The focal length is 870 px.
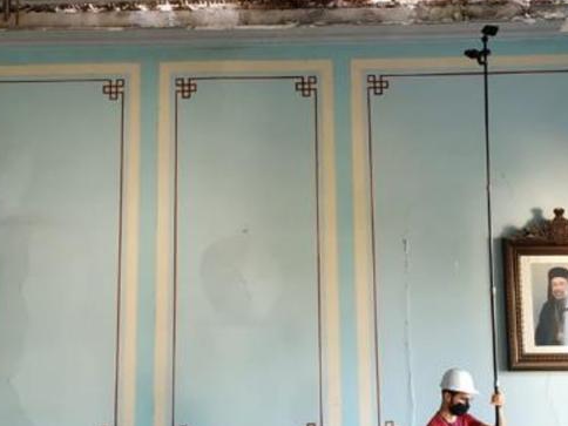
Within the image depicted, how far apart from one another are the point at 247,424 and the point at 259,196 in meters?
1.41

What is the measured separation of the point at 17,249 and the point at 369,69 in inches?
98.3

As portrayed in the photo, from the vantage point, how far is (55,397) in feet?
16.8

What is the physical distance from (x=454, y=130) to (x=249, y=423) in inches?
88.4

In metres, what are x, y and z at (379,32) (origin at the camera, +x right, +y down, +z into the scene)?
(0.60, -1.14, 5.70)

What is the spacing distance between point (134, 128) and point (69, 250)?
878mm

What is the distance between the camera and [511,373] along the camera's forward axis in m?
5.28

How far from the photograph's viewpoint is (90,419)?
5105mm

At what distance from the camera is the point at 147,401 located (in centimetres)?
515

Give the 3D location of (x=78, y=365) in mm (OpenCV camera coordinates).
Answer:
(-1248, 924, 5180)

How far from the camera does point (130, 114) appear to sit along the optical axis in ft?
18.3

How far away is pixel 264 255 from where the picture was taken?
212 inches

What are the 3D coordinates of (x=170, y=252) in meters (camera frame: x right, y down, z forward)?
(-0.70, 0.25, 5.37)

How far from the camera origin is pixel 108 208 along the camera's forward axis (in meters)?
5.42

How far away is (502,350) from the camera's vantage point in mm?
5335

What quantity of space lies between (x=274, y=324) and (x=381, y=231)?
34.9 inches

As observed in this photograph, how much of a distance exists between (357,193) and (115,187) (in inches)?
59.6

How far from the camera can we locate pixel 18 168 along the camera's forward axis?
17.9ft
